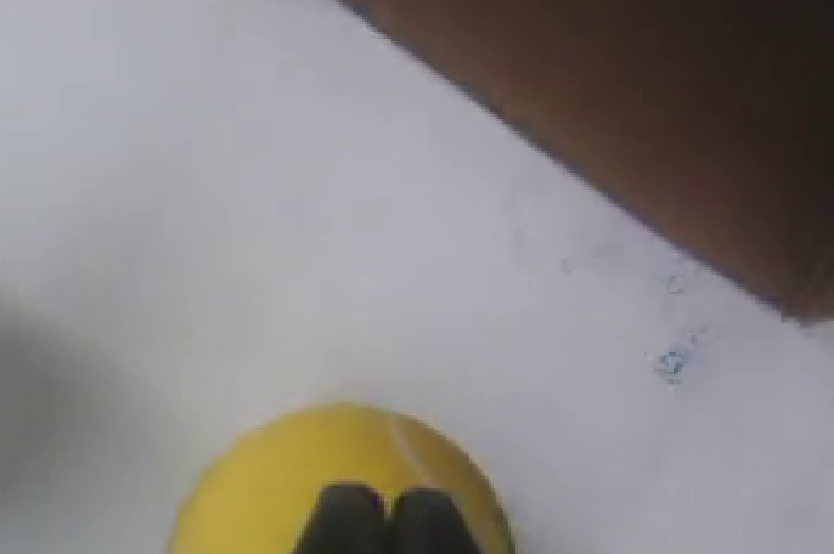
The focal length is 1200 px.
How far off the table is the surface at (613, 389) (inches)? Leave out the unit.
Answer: 0
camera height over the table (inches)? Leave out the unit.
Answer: 9
